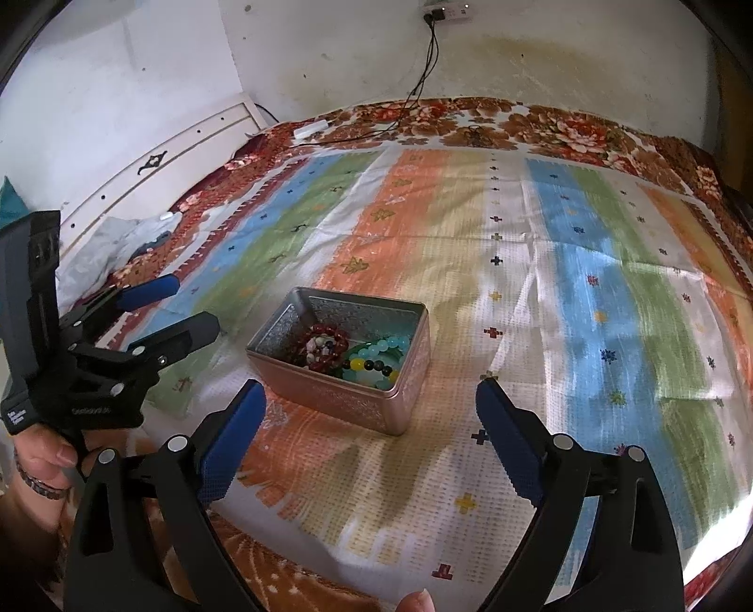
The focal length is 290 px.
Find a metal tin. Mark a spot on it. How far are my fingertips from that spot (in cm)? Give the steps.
Where the fingertips would meet: pixel (377, 388), depth: about 12.9 cm
Metal tin: pixel (367, 317), depth: about 27.7 cm
Ahead = object depth - fingertip depth = 27.7 - 12.9 = 14.8 cm
Right of the fingertips: about -0.9 cm
Down from the fingertips: about -2.8 cm
Distance = sqrt(ahead^2 + right^2 + down^2) = sqrt(14.8^2 + (-0.9)^2 + (-2.8)^2) = 15.1 cm
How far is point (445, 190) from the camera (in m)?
0.510
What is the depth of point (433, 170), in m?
0.581
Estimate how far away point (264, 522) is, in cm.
16.7
